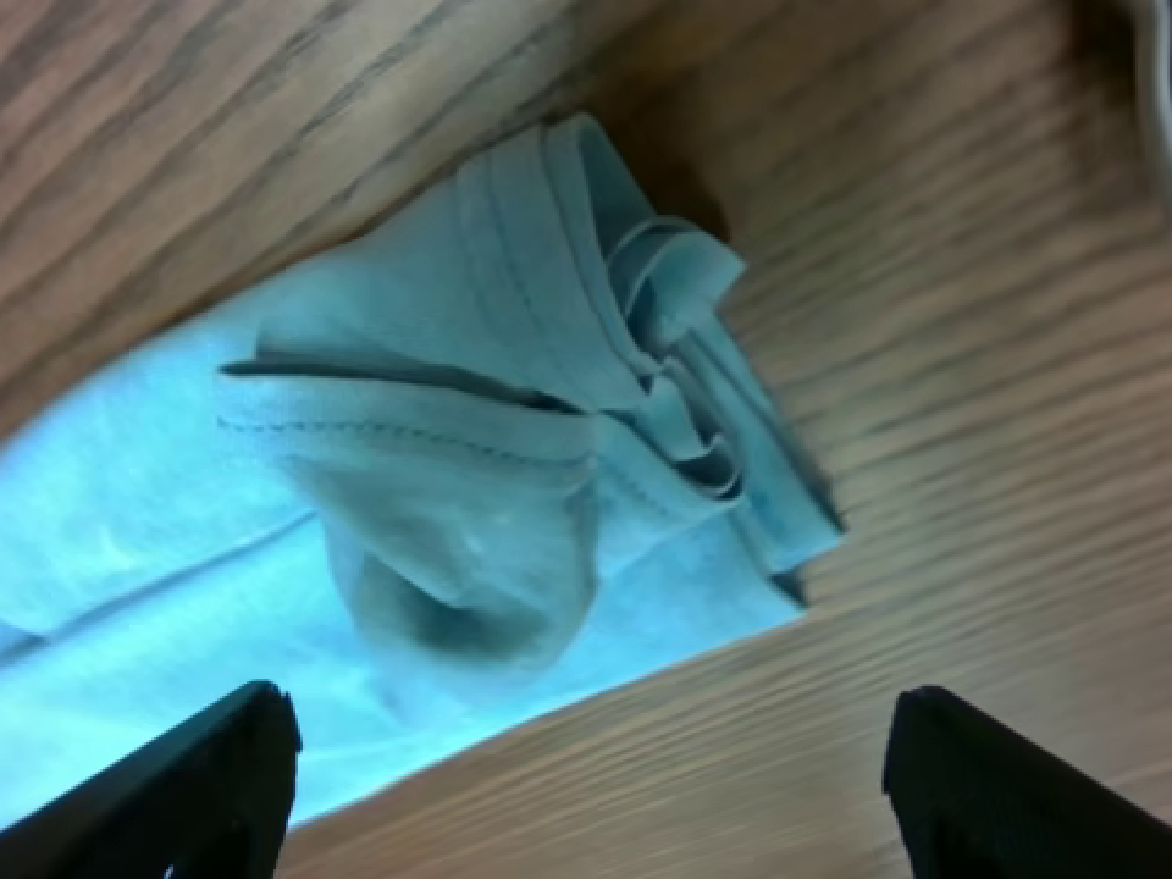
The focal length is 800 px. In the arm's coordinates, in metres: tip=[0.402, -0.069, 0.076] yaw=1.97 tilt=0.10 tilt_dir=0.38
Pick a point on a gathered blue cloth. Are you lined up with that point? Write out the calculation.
Gathered blue cloth: pixel (428, 496)
Spot straight below the gripper: (593, 465)
Offset right in the picture ~ -0.030 m
Offset up in the picture ~ -0.004 m
Picture right, in the arm's axes = (cos(yaw), sin(yaw)) = (cos(1.97), sin(1.97)) = (-0.389, 0.921)
Picture up, in the arm's axes = (-sin(yaw), cos(yaw)) = (-0.921, -0.389)
Move = offset right * picture right + offset up * picture up = -0.030 * (-0.389, 0.921) + (-0.004) * (-0.921, -0.389) = (0.015, -0.026) m
Target = tip + move = (0.402, -0.069) + (0.015, -0.026) = (0.417, -0.095) m
Length of the move = sqrt(0.015**2 + (-0.026)**2) = 0.030 m
Lined up (within 0.02 m)? 0.030 >= 0.02, so no
